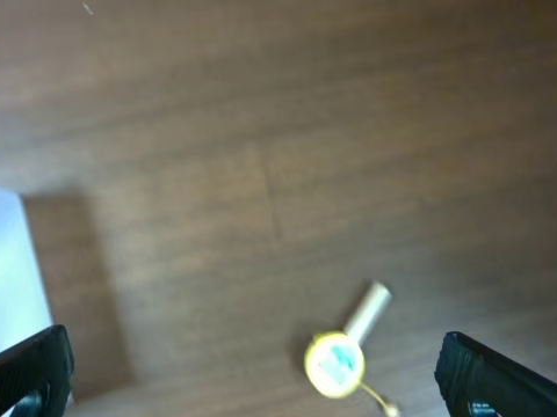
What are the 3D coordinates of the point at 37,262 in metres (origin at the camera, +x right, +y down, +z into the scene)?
(-0.218, 0.049, 0.328)

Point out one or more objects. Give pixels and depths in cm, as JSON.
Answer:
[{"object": "short pale stick", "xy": [367, 312], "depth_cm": 32.5}]

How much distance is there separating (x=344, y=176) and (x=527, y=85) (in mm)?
214

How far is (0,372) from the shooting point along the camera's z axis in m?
0.067

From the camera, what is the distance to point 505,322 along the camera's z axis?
34.4cm

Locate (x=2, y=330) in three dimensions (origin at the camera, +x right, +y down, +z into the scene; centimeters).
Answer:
(-18.9, 8.4, 24.7)

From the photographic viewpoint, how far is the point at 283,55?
1.248ft

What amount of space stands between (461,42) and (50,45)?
0.421m

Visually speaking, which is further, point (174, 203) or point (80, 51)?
point (80, 51)

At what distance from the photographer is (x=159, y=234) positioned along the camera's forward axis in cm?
34.0

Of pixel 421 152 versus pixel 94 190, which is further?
pixel 421 152

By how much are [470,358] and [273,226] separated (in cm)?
26.9

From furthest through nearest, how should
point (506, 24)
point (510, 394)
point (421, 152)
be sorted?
1. point (506, 24)
2. point (421, 152)
3. point (510, 394)

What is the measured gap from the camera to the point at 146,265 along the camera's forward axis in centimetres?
33.4

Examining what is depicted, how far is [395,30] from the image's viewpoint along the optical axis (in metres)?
0.393

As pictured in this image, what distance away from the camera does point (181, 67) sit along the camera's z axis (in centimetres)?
37.2

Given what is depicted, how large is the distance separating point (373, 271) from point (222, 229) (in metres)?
0.142

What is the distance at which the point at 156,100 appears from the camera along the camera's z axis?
1.194 feet
